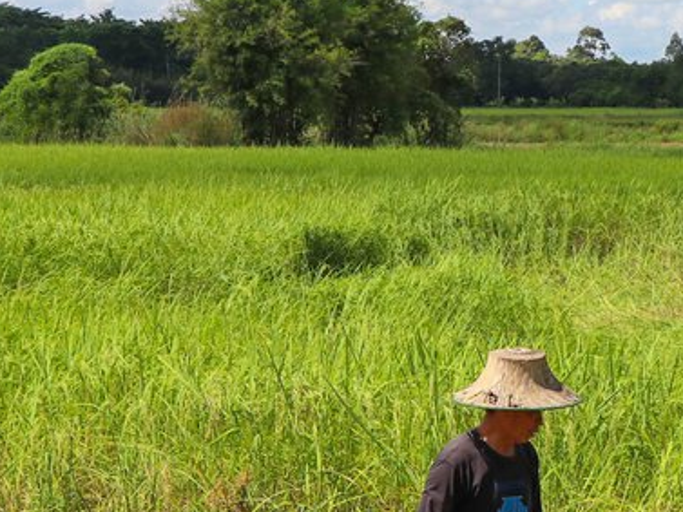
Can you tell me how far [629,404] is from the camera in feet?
24.2

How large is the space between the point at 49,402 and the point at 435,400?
6.08 feet

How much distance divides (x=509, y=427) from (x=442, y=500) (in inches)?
9.7

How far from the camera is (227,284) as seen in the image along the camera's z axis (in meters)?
13.8

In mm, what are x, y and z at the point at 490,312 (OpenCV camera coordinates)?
(963, 363, 11815)

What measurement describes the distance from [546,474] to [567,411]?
0.40 meters

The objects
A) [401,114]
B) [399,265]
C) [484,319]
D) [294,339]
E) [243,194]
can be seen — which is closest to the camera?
[294,339]

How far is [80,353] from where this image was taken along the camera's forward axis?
883 cm

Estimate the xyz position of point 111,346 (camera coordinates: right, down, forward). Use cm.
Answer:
(-110, 43, 892)

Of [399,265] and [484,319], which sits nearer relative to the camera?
[484,319]

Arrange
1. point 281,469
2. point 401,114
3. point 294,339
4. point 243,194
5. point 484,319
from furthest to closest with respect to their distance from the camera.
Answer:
1. point 401,114
2. point 243,194
3. point 484,319
4. point 294,339
5. point 281,469

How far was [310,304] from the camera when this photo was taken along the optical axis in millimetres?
12716

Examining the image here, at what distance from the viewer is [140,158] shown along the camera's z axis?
27.0 meters

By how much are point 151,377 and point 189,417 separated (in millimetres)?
625

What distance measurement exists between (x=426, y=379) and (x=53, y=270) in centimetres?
672

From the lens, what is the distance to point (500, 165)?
23746 mm

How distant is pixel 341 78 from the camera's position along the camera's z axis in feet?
128

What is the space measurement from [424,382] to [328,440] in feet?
1.64

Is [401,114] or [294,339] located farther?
[401,114]

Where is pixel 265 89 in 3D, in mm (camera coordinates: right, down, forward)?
(-1546, -3427, 37876)

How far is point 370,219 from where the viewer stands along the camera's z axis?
17.0 meters

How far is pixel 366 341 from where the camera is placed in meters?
9.17

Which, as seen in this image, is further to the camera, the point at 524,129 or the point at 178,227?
the point at 524,129
